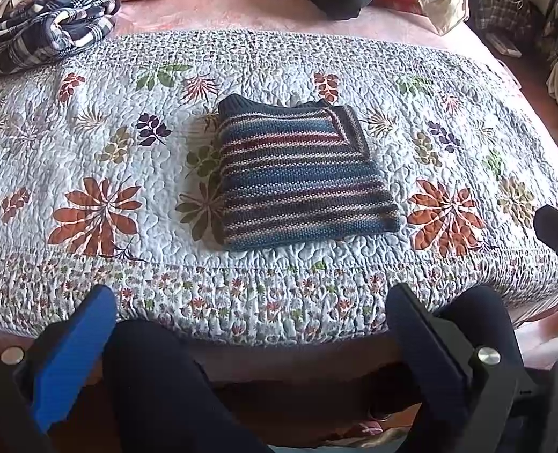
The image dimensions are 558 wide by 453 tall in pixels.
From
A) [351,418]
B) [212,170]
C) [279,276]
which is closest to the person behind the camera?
[279,276]

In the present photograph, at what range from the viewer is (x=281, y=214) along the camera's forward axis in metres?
0.469

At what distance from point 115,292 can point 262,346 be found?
220 millimetres

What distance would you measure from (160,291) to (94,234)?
0.159 m

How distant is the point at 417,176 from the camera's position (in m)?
0.574

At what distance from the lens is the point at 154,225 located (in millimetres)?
489

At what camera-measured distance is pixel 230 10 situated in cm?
81.6

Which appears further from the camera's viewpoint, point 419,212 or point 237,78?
point 237,78

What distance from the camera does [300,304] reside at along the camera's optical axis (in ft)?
1.475

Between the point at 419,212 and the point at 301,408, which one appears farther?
the point at 301,408

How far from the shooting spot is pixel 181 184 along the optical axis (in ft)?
1.724

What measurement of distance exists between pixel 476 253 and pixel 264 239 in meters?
0.367

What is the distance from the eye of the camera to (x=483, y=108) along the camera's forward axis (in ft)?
2.278

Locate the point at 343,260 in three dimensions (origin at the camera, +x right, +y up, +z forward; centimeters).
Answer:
(9.8, -5.2, 49.4)

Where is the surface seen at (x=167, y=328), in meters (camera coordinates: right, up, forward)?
(-0.154, -0.146, 0.431)

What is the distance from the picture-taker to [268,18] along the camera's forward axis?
0.808m

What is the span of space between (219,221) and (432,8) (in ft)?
3.181

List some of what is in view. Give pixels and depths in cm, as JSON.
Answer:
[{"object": "folded knit striped sweater", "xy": [300, 173], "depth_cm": 48.6}, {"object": "white quilted bedspread", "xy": [78, 146], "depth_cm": 54.4}]
